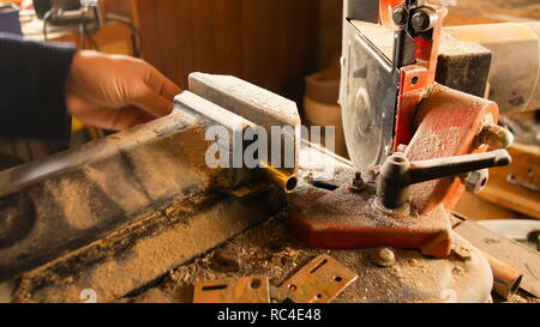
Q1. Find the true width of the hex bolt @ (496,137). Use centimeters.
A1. About 2.1cm across.

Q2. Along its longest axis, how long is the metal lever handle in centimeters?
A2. close to 12.0cm

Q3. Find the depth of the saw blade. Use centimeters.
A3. Roughly 77.6cm.

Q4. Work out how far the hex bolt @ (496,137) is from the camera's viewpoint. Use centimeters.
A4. Close to 64.9cm.

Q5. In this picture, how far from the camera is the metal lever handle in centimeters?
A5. Close to 62.2cm.

